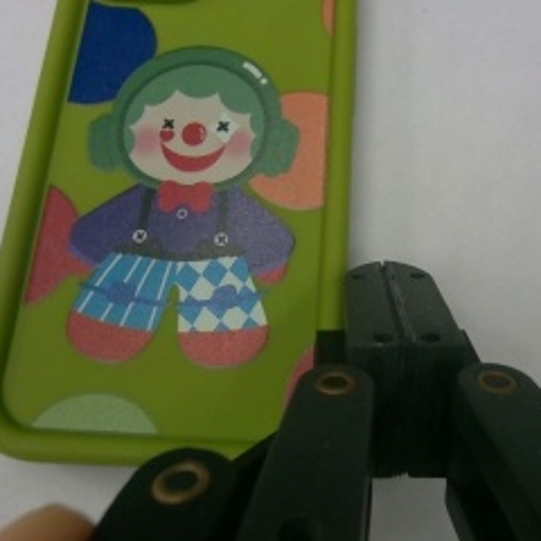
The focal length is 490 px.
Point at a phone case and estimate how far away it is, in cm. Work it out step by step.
Pixel: (167, 289)
Opposite edges: (8, 222), (346, 237)
Size in pixels = √((346 - 8)² + (237 - 222)²) = 338 px
True size ≈ 7.1 cm
Depth = focal length · true size / size in pixels = 490 · 7.1 / 338 = 10.3 cm
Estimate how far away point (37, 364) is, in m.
0.10
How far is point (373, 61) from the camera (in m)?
0.14
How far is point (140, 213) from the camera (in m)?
0.10
